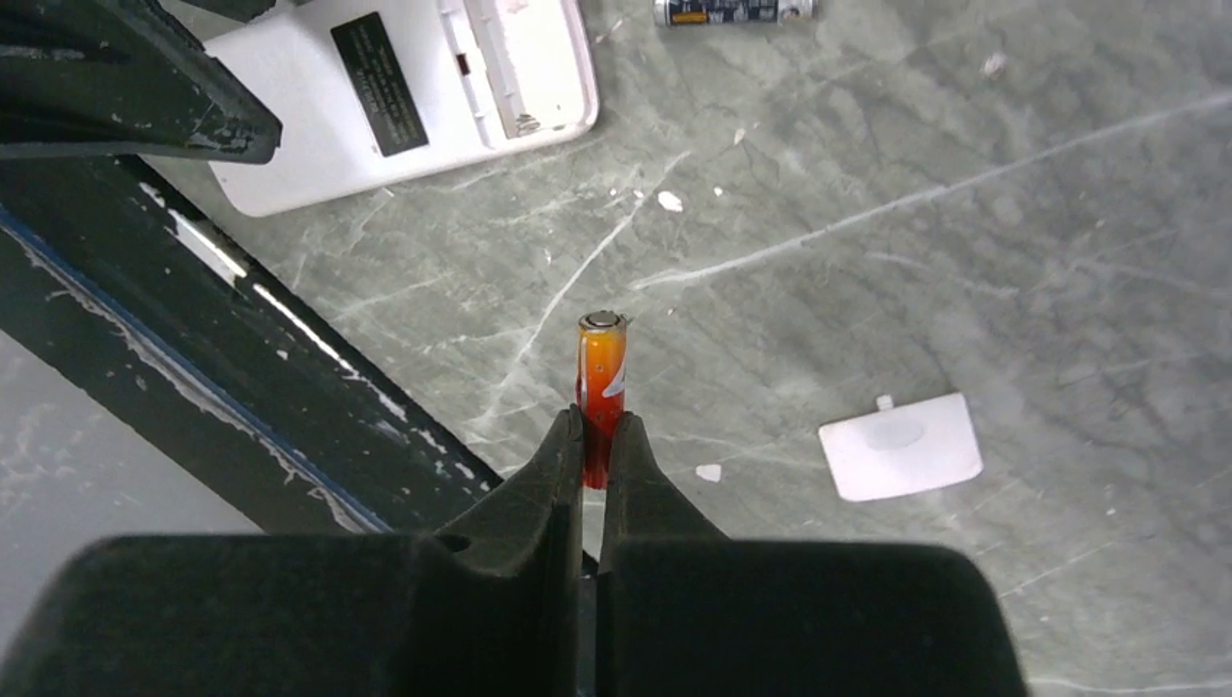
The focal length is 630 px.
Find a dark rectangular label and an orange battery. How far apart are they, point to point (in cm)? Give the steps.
Dark rectangular label: at (361, 39), depth ≈ 17.7 cm
Orange battery: at (600, 327), depth ≈ 13.3 cm
Offset in the image plane ≈ 10.8 cm
Depth offset = 17.7 - 13.3 = 4.4 cm
Total distance = √(offset in the image plane² + depth offset²) = √(10.8² + 4.4²) = 11.7 cm
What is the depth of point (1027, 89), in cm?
16.7
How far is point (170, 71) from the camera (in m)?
0.13
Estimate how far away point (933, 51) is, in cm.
16.7
